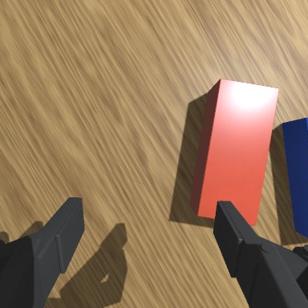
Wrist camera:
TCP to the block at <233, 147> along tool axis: 8.4 centimeters
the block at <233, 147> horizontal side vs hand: Right
